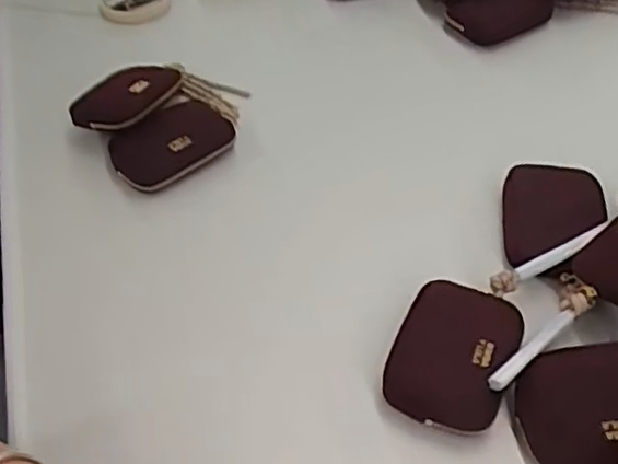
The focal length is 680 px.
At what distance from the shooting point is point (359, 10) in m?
0.892

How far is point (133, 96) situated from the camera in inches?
26.54

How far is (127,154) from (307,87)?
0.250 meters

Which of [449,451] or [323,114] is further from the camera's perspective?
[323,114]

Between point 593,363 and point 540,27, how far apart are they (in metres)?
0.492

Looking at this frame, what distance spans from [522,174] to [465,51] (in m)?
0.257

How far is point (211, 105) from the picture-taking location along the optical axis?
2.329ft

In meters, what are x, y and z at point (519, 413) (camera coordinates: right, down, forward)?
(0.146, 0.126, 0.480)

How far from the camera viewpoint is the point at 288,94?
2.597ft

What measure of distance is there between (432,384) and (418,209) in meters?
0.376

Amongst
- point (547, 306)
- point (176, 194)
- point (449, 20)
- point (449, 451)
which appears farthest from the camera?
point (449, 20)

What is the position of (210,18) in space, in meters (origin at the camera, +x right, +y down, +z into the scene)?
(-0.122, -0.265, 0.837)

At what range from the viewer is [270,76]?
2.545 feet

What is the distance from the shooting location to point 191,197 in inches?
25.66

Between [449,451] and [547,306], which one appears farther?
[547,306]

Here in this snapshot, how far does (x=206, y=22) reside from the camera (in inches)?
32.25

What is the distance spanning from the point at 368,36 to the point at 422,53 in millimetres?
97

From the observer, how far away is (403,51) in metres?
0.850

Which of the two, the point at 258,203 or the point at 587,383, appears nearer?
the point at 587,383

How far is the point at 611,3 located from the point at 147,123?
0.579m

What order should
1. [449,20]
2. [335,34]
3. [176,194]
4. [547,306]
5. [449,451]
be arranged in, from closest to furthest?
[449,451] < [547,306] < [176,194] < [449,20] < [335,34]

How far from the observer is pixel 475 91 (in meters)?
0.835

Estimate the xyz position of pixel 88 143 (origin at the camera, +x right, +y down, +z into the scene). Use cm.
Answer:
(-22.5, -9.0, 68.2)
